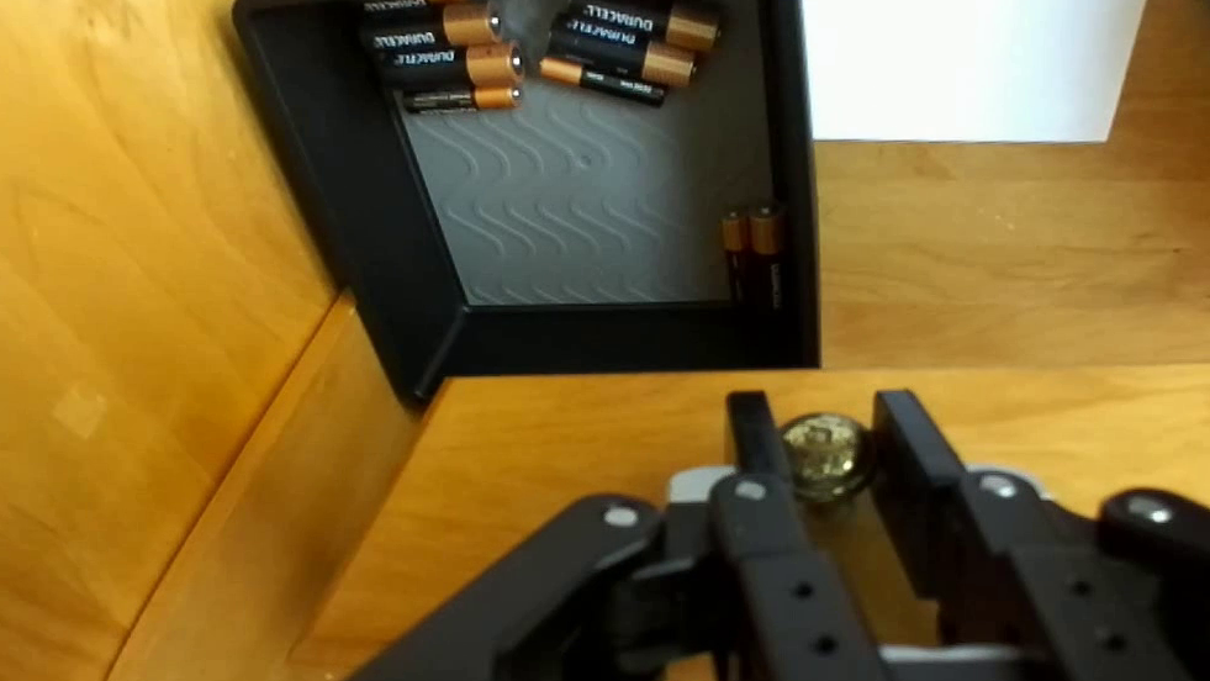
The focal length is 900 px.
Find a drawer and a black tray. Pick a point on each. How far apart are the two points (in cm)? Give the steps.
Drawer: pixel (1164, 422), depth ≈ 17.4 cm
Black tray: pixel (598, 249), depth ≈ 36.2 cm
Offset across the image ≈ 13.3 cm
Depth offset = 36.2 - 17.4 = 18.8 cm
Total distance = √(offset across the image² + depth offset²) = √(13.3² + 18.8²) = 23.0 cm
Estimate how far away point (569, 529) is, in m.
0.12
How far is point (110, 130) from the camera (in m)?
0.25
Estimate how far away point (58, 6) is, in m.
0.23
